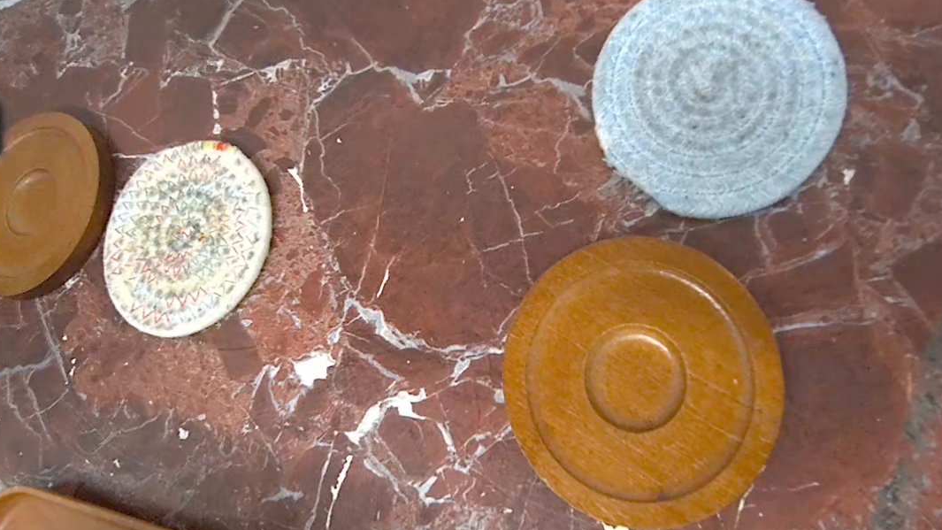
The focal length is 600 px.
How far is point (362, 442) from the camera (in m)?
0.28
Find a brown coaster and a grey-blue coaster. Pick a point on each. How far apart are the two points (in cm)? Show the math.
Brown coaster: at (641, 357), depth: about 24.8 cm
Grey-blue coaster: at (718, 80), depth: about 26.6 cm
Offset across the image: about 11.9 cm
Depth offset = 26.6 - 24.8 = 1.8 cm
Distance = sqrt(offset across the image^2 + depth offset^2) = sqrt(11.9^2 + 1.8^2) = 12.0 cm
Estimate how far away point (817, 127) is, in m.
0.25
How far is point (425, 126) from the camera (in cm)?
30.8
